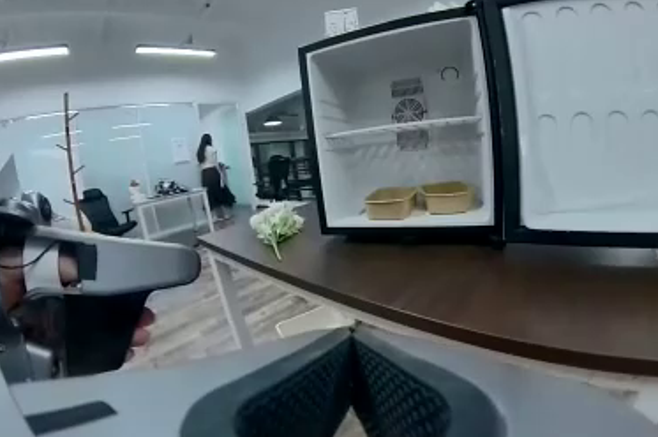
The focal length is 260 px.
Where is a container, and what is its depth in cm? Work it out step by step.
Pixel: (387, 205)
Edges: (366, 203), (415, 203)
Size in pixels = 415 − 366 = 49 px
Physical size ≈ 11.3 cm
Distance = focal length × physical size ÷ size in pixels = 260 × 11.3 ÷ 49 = 60.0 cm
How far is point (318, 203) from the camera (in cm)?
64.5
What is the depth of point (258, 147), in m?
4.993
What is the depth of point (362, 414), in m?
0.096
